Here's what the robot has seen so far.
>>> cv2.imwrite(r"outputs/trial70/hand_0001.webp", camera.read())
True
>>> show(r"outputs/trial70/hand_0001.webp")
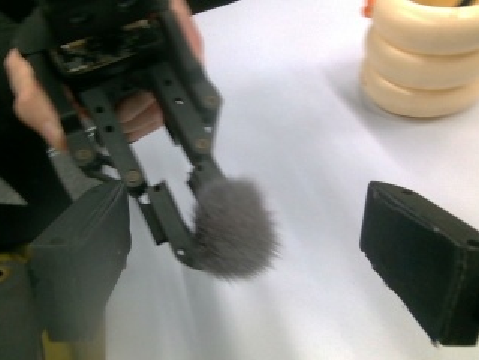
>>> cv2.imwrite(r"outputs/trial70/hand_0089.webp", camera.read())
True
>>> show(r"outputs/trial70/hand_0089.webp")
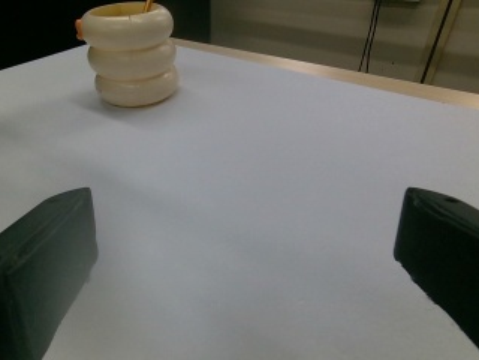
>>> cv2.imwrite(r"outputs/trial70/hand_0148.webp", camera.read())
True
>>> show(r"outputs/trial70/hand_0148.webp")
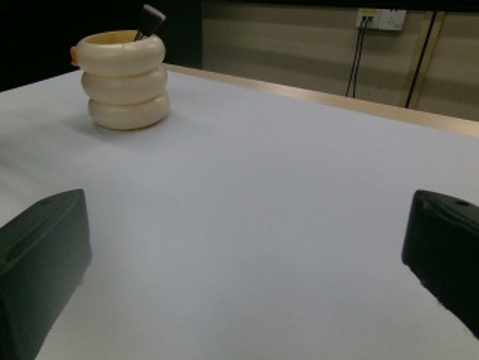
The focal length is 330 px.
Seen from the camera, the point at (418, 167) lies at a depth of 31.8 cm.
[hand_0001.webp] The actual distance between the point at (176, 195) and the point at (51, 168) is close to 27.7 cm.
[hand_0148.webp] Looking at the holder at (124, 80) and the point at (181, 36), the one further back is the point at (181, 36).
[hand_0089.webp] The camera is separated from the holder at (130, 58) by 33.7 cm.
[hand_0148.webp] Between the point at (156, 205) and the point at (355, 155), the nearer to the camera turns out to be the point at (156, 205).
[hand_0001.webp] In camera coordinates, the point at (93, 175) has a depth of 13.6 cm.
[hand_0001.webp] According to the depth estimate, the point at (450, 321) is 6.9 cm from the camera.
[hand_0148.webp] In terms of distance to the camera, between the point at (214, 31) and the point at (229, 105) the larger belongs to the point at (214, 31).
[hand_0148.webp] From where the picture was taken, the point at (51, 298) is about 6.9 cm away.
